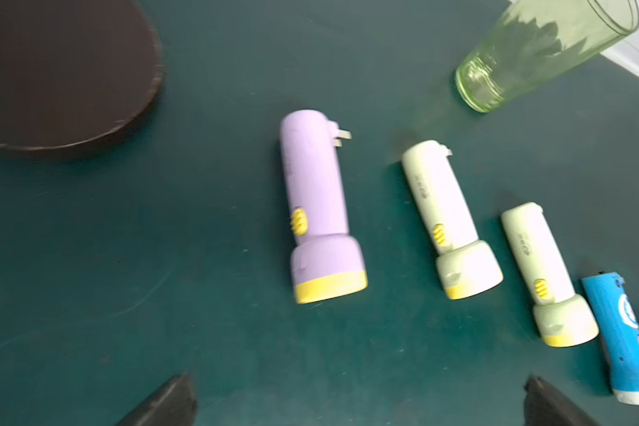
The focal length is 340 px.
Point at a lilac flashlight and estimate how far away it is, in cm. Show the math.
Location: (326, 256)
Endpoints: (310, 110), (331, 297)
Size in pixels = sqrt((331 - 310)**2 + (297 - 110)**2) = 188 px
True size ~ 11.9 cm
Distance = focal length * true size / size in pixels = 340 * 11.9 / 188 = 21.5 cm
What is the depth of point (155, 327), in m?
0.19
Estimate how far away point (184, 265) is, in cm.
20.3
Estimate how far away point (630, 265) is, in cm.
42.7
